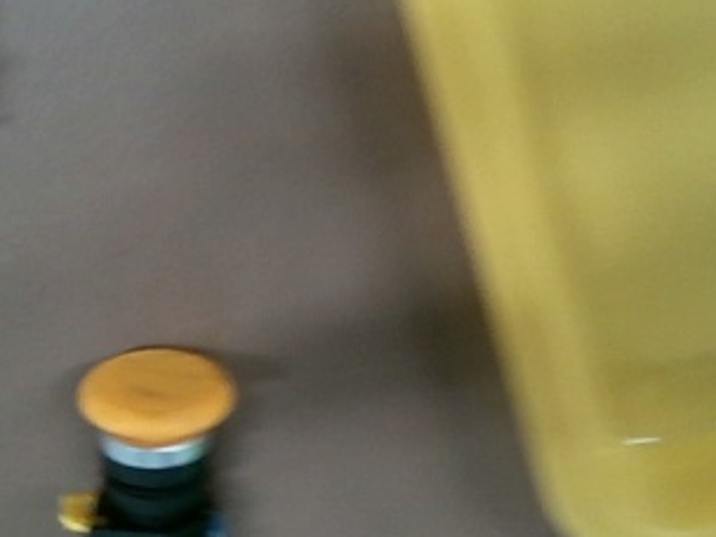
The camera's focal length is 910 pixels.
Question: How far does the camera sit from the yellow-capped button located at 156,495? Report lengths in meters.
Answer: 0.227

